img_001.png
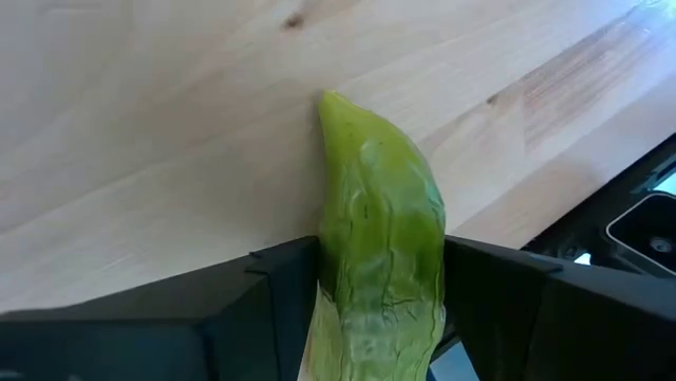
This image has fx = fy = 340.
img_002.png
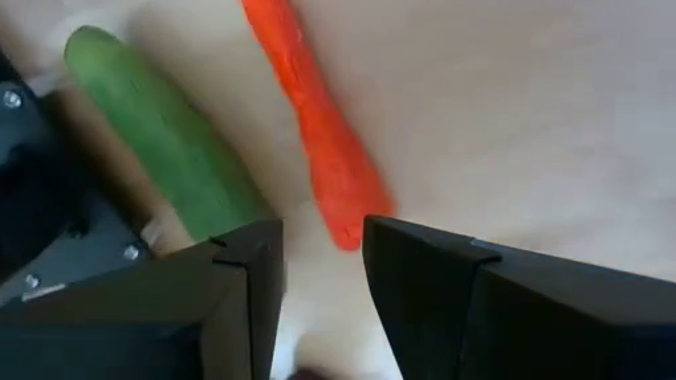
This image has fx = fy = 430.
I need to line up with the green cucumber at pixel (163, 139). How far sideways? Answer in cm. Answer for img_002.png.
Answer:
left: 6.6
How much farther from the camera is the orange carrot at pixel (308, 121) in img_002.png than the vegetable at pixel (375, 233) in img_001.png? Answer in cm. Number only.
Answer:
11.0
